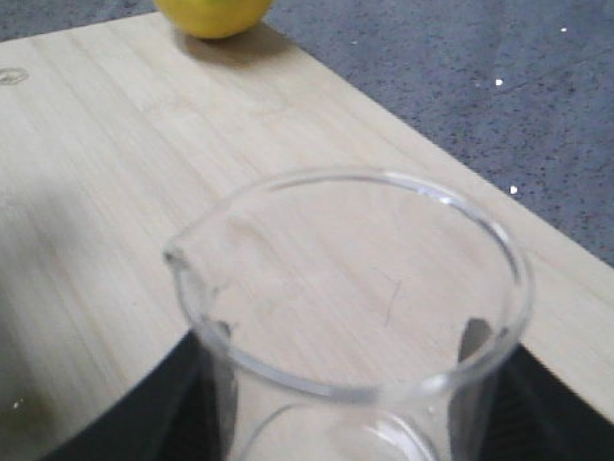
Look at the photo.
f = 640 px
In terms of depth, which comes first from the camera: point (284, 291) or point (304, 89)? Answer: point (284, 291)
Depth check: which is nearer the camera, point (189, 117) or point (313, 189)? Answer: point (313, 189)
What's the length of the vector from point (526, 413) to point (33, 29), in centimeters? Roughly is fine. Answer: 39 centimetres
